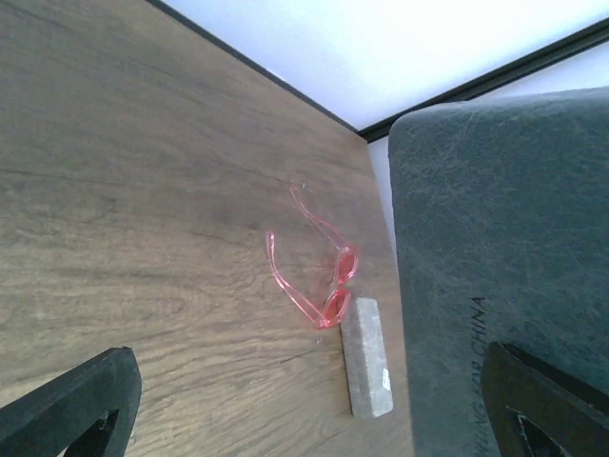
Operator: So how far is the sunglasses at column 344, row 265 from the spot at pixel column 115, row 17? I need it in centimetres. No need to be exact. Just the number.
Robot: 41
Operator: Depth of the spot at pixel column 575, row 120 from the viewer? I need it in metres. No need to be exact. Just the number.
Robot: 0.07
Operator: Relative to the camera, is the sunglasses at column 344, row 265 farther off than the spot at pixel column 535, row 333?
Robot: yes
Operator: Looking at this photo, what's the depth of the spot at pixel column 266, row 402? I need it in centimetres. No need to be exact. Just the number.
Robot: 38
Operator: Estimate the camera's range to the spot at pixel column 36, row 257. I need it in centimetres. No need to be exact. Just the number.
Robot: 25
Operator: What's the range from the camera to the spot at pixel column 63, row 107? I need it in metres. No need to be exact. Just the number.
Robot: 0.29
